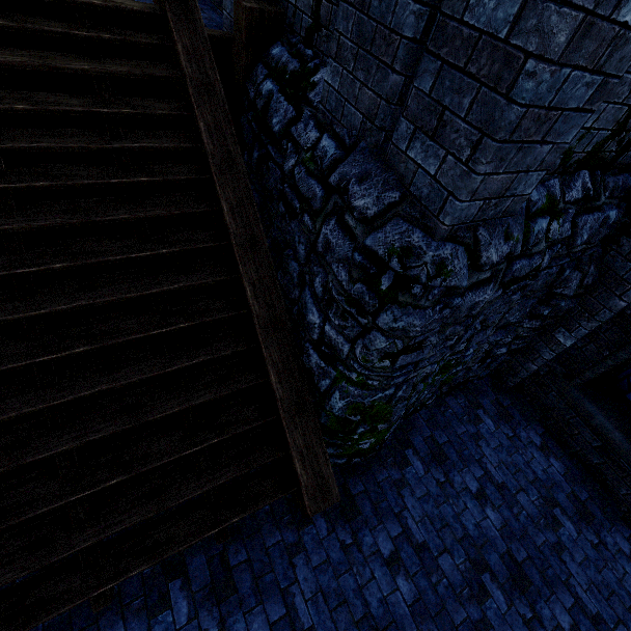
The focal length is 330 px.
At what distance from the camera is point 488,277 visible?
2743 mm

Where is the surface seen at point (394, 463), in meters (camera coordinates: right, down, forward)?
(1.06, 1.95, 4.40)

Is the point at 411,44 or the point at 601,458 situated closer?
the point at 411,44

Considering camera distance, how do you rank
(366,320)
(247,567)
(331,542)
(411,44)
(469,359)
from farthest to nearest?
(469,359) → (331,542) → (247,567) → (366,320) → (411,44)

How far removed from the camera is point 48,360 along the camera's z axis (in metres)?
2.86

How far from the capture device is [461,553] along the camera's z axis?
12.8 feet

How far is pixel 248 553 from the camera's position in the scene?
3.50m

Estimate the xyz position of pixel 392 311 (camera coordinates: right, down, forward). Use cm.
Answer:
(60, -3, 254)

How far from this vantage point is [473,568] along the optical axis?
3838 millimetres

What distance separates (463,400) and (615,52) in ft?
15.0

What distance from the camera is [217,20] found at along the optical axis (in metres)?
4.96

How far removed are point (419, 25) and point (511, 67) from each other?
782 millimetres

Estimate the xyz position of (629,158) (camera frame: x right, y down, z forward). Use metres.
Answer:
(3.29, -1.64, 3.37)

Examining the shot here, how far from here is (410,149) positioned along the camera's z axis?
2.30 meters

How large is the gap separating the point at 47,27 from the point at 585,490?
28.0 ft

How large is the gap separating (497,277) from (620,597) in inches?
173

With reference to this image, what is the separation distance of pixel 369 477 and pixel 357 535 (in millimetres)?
639

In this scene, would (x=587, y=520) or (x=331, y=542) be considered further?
(x=587, y=520)

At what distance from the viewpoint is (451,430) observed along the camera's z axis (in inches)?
192

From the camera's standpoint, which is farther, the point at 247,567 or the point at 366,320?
the point at 247,567

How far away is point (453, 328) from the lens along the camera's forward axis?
3070 millimetres

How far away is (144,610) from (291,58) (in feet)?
18.4

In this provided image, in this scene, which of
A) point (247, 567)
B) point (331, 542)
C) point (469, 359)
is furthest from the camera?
point (469, 359)
